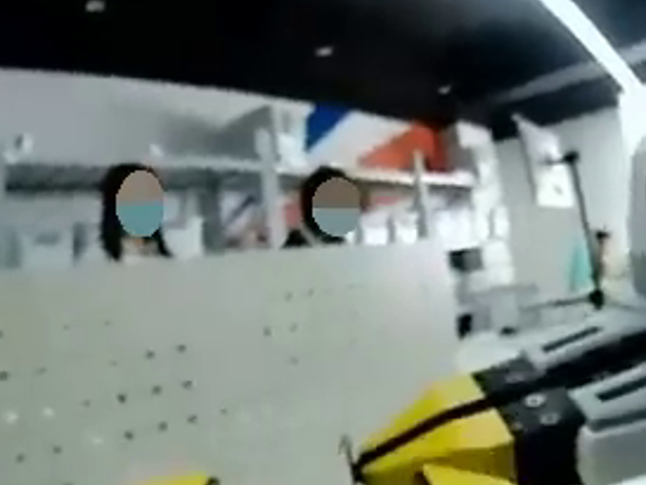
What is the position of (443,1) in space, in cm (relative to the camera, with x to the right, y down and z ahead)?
(86.9, -171.5, 323.1)

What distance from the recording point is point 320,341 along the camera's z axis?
0.426 m

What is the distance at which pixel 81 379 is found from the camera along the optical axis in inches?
11.16

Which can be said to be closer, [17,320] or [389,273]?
[17,320]

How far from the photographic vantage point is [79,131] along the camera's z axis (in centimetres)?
267.6

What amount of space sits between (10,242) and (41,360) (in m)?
1.931

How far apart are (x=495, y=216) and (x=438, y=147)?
2.981ft

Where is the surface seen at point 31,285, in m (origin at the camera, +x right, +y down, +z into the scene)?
(-0.178, 0.026, 0.272)

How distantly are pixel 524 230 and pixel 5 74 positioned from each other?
4.709 meters

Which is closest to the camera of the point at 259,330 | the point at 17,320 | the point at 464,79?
the point at 17,320

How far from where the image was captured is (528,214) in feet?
15.970

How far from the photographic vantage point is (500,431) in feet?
0.427

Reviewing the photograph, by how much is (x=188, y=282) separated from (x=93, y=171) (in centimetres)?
219.2

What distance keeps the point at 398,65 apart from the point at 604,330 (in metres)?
4.112

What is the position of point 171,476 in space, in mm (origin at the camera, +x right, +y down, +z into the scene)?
(-104, 163, 312)

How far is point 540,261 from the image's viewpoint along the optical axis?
186.40 inches

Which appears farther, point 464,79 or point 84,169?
point 464,79

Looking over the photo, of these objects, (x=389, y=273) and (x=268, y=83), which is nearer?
(x=389, y=273)

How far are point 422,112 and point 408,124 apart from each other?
0.232 meters

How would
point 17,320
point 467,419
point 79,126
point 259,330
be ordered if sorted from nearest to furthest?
point 467,419 < point 17,320 < point 259,330 < point 79,126

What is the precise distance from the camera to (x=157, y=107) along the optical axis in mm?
3069

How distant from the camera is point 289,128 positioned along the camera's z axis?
321.3 cm

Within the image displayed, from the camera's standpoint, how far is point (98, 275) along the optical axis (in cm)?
30.4
